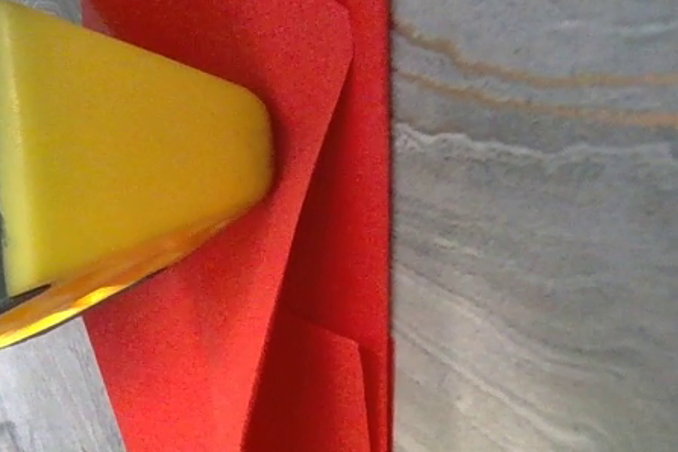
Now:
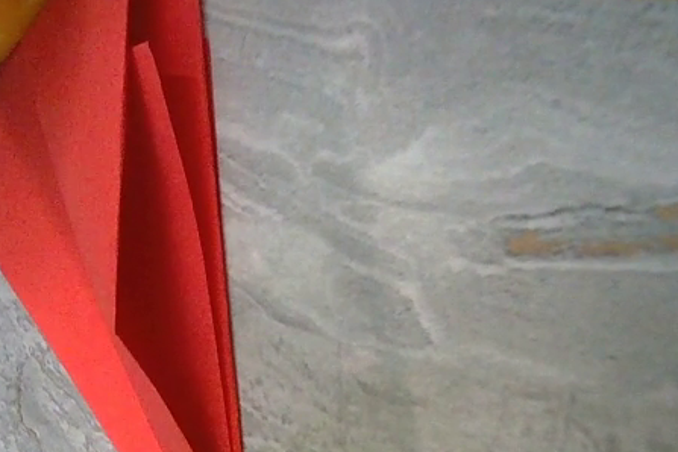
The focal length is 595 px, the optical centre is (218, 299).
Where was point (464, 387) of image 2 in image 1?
out of view
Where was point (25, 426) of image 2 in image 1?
out of view
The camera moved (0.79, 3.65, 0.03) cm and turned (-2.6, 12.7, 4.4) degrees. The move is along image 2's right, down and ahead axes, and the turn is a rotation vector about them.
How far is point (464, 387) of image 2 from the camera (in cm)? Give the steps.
Same point in image 1: out of view, so can't triangulate
Depth by eye ≈ 6.3 cm
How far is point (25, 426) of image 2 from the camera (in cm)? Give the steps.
Same point in image 1: out of view, so can't triangulate
Depth by eye ≈ 14.4 cm
